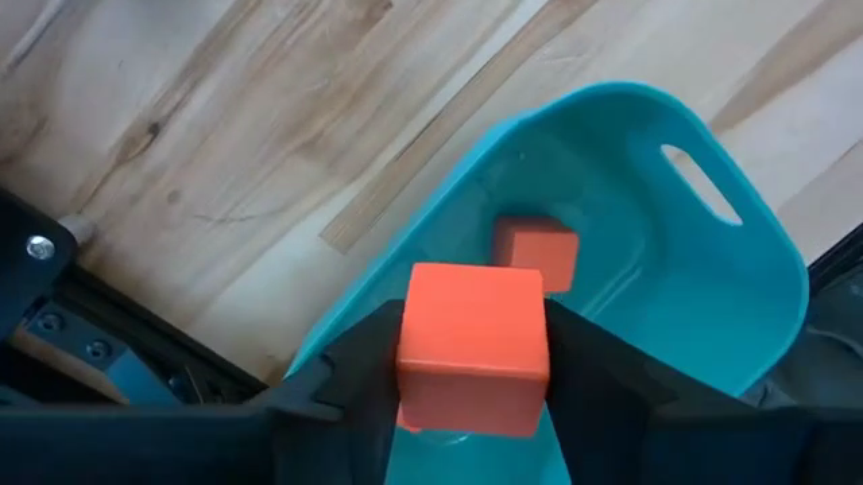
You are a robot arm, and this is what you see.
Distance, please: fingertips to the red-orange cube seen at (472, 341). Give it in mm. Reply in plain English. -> The gap from the gripper tips to the red-orange cube seen at (472, 341) is around 21 mm.
